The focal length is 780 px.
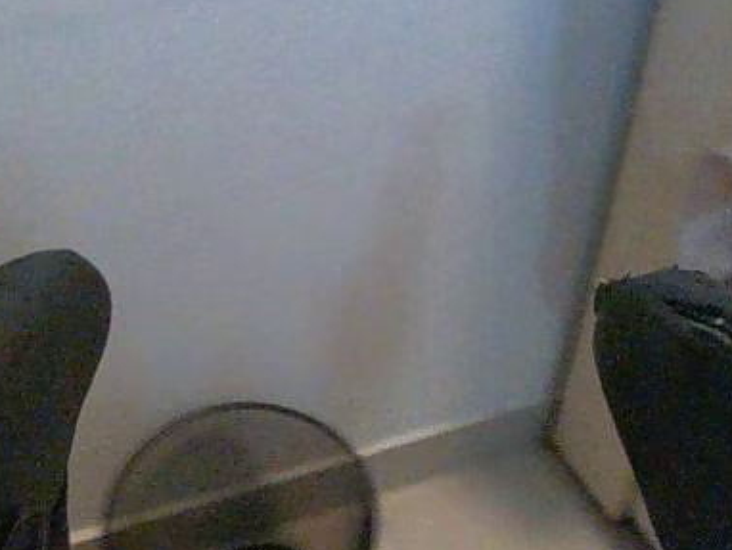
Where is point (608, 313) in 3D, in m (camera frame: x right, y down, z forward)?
(0.030, 0.005, 0.102)

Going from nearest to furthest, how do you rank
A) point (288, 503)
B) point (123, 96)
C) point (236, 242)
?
point (123, 96) < point (236, 242) < point (288, 503)

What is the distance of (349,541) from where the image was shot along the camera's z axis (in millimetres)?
877

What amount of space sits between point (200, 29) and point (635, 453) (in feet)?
1.89

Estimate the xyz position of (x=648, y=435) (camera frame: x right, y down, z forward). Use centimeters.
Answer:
(3.1, 1.8, 9.2)

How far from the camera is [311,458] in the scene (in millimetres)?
896

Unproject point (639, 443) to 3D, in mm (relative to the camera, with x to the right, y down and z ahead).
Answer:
(31, 19, 95)

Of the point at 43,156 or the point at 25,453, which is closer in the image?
the point at 25,453

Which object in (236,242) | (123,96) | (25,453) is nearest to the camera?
(25,453)

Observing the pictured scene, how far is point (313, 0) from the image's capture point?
2.053 feet

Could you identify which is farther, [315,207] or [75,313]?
[315,207]

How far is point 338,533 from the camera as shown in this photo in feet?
2.95

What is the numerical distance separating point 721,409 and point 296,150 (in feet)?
2.12

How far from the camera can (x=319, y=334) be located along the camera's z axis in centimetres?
84.1

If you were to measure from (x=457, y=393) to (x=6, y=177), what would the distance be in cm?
57.6

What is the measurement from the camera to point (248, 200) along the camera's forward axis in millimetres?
716

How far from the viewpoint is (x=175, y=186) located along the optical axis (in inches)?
26.74

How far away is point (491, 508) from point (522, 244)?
0.34 m

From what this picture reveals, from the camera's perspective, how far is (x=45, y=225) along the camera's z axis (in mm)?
651

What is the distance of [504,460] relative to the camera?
1.03 meters

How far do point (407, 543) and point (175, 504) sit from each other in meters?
0.28

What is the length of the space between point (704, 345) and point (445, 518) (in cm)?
93.8

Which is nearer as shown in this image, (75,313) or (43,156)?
(75,313)
